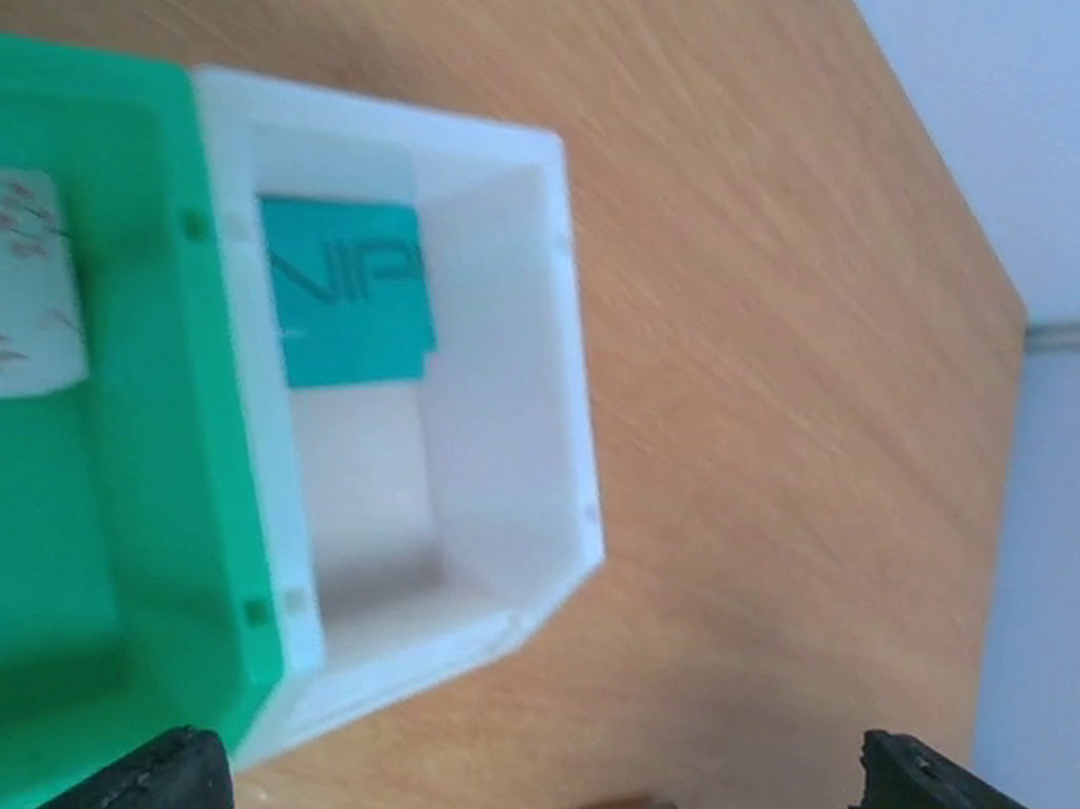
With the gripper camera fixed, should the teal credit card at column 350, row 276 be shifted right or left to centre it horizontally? right
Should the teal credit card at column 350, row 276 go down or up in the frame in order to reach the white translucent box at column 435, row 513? down
